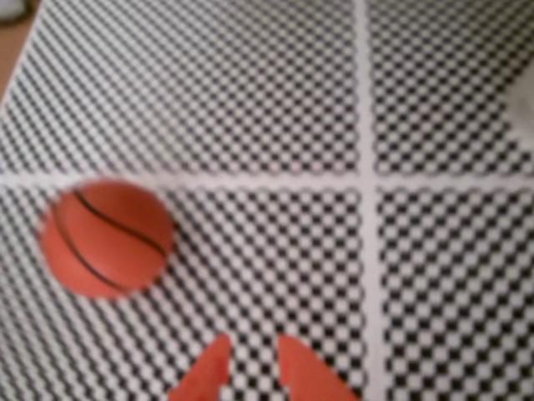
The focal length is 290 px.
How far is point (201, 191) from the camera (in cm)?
18.9
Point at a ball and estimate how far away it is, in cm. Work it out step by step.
Location: (106, 237)
Opposite edges: (105, 180), (105, 296)
Apparent size = 296 - 180 = 116 px
Real size ≈ 5.4 cm
Depth = focal length · real size / apparent size = 290 · 5.4 / 116 = 13.5 cm
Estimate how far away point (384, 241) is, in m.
0.168
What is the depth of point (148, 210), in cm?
14.2
